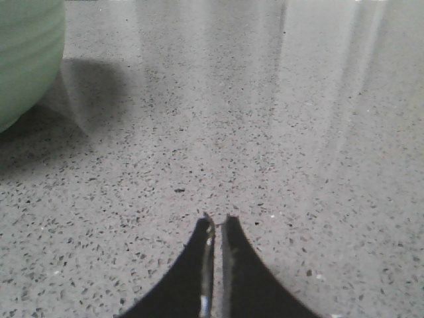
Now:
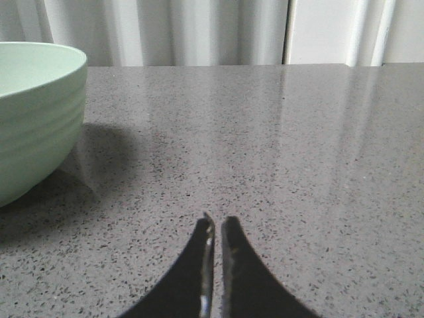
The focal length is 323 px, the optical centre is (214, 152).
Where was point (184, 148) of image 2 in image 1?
[177, 83]
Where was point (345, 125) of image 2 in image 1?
[349, 59]
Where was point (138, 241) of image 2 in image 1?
[129, 174]
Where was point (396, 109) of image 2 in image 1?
[404, 43]
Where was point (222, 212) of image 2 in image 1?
[218, 146]
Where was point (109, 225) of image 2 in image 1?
[98, 159]
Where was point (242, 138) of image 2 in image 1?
[239, 73]
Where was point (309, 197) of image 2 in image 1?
[309, 131]
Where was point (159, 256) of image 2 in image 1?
[152, 188]
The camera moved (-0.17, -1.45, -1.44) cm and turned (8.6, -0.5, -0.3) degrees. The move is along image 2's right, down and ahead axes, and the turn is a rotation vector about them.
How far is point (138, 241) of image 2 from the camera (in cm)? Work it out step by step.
In image 1: (129, 174)
Lens distortion: small
With the camera's turn undone = (129, 174) rotated by (-8.6, 0.5, 0.3) degrees = (130, 223)
Disparity in y = 223 - 241 = -18 px
Pixels from centre = 223 - 152 = 71 px
Depth = (focal length * move down - pixels from centre * move ahead) / disparity = (323 * (-1.45) - 71 * (-1.44)) / (-18) = (-468.35 - (-102.24)) / (-18) = -366.11 / (-18) = 20.3 cm
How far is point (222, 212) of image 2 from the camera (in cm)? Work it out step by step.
In image 1: (218, 146)
Lens distortion: small
With the camera's turn undone = (218, 146) rotated by (-8.6, 0.5, 0.3) degrees = (221, 195)
Disparity in y = 195 - 212 = -17 px
Pixels from centre = 195 - 152 = 43 px
Depth = (focal length * move down - pixels from centre * move ahead) / disparity = (323 * (-1.45) - 43 * (-1.44)) / (-17) = (-468.35 - (-61.92)) / (-17) = -406.43 / (-17) = 23.9 cm
